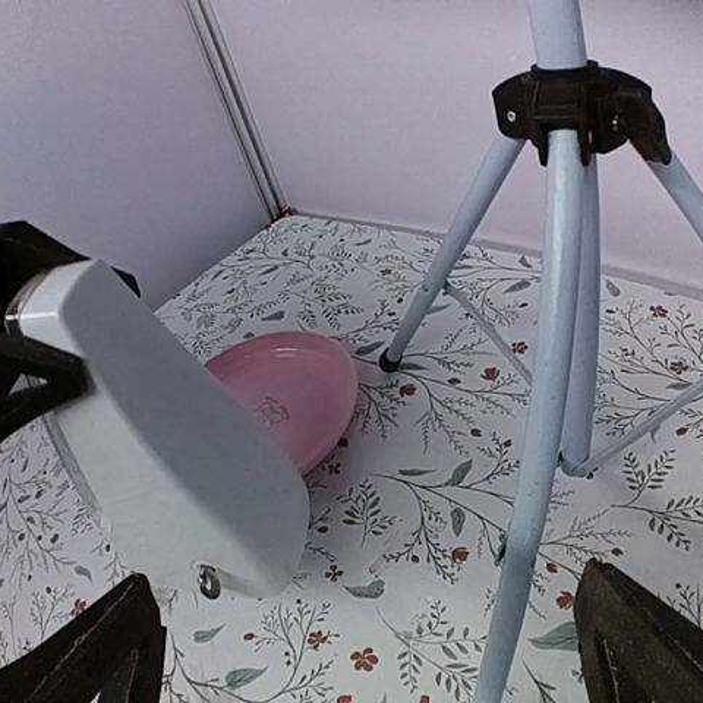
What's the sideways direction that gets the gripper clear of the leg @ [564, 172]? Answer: Left
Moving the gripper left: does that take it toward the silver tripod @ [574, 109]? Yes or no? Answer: No
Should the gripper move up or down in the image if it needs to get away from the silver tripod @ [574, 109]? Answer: Down
